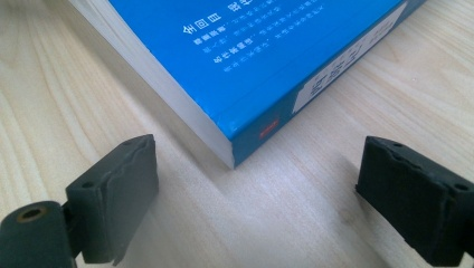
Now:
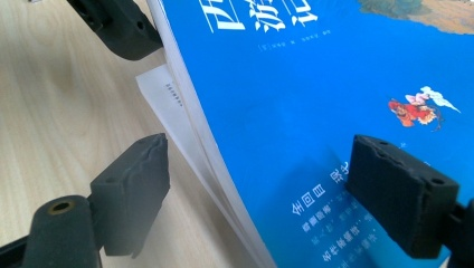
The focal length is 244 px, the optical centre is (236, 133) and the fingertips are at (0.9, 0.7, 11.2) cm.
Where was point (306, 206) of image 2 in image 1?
[200, 28]
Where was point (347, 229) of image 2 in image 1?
[240, 41]
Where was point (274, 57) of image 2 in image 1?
out of view
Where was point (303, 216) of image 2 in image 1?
[195, 34]
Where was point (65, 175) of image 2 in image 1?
out of view
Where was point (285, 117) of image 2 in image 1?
out of view
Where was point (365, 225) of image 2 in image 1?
[258, 37]
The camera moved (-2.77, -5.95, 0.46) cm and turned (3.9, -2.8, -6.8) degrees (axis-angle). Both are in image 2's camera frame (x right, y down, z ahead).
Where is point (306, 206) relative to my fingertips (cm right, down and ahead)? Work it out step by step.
In image 1: (200, 28)
Lens distortion: small
With the camera's turn undone = (200, 28) rotated by (-3.9, 2.8, 6.8) degrees = (224, 45)
Disparity in y = 45 - 206 = -161 px
Pixels from centre = 45 - 133 = -88 px
Depth = (focal length * move down - pixels from centre * move ahead) / disparity = (244 * (-5.95) - (-88) * 0.46) / (-161) = (-1451.8 - (-40.48)) / (-161) = -1411.32 / (-161) = 8.8 cm
Right of the camera = (x - centre x) * depth / focal length = (306 - 236) * 8.8 / 244 = 2.5 cm
Down from the camera = (y - centre y) * depth / focal length = (206 - 133) * 8.8 / 244 = 2.6 cm
From the fingertips = (right, down, depth) - fingertips = (2.5, 2.6, 8.8) - (0.9, 0.7, 11.2) = (1.6, 1.9, -2.4) cm
Would the fingertips close on that exact spot? maybe
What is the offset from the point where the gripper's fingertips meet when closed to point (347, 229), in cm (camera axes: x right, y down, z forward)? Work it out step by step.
In image 1: (240, 41)
Lens distortion: small
With the camera's turn undone = (240, 41) rotated by (-3.9, 2.8, 6.8) degrees = (261, 61)
Disparity in y = 61 - 229 = -168 px
Pixels from centre = 61 - 133 = -72 px
Depth = (focal length * move down - pixels from centre * move ahead) / disparity = (244 * (-5.95) - (-72) * 0.46) / (-168) = (-1451.8 - (-33.12)) / (-168) = -1418.68 / (-168) = 8.4 cm
Right of the camera = (x - centre x) * depth / focal length = (347 - 236) * 8.4 / 244 = 3.8 cm
Down from the camera = (y - centre y) * depth / focal length = (229 - 133) * 8.4 / 244 = 3.3 cm
From the fingertips = (right, down, depth) - fingertips = (3.8, 3.3, 8.4) - (0.9, 0.7, 11.2) = (2.9, 2.6, -2.8) cm
Would the fingertips close on that exact spot? maybe
